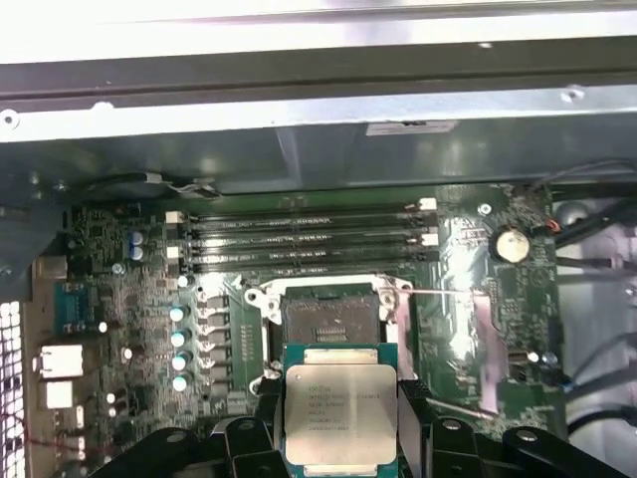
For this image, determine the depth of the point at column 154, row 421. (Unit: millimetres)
242

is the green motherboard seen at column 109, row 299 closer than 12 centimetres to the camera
no

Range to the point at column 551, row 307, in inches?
9.7

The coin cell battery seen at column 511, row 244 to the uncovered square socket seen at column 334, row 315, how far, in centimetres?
11.6

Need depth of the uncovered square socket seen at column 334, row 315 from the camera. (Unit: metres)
0.241

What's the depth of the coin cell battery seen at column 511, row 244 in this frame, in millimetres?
240

